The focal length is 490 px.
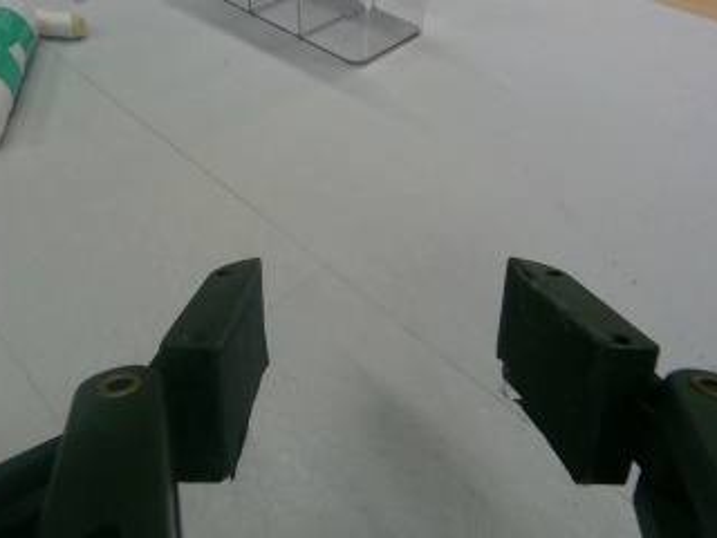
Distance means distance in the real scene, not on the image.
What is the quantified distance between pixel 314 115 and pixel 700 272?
167mm

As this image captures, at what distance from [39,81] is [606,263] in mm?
270

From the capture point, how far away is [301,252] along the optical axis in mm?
174

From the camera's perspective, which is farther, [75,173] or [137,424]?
[75,173]

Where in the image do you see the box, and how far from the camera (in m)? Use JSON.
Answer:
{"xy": [337, 23], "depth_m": 0.244}

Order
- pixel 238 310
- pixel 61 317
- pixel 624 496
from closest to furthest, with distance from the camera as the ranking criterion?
pixel 238 310 → pixel 624 496 → pixel 61 317

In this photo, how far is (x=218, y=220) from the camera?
0.182 metres

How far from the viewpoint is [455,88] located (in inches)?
9.60

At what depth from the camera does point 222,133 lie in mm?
215

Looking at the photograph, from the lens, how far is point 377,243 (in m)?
0.179

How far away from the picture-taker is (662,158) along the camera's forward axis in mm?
217

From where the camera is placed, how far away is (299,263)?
17.1cm

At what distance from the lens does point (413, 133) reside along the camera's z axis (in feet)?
0.723

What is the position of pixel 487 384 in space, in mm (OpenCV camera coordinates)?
(38, 34, 146)

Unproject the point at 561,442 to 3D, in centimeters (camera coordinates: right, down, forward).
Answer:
(3.4, 2.9, 8.2)

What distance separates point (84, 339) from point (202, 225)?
0.057 metres

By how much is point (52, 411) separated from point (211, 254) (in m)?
0.069

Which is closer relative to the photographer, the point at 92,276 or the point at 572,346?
the point at 572,346
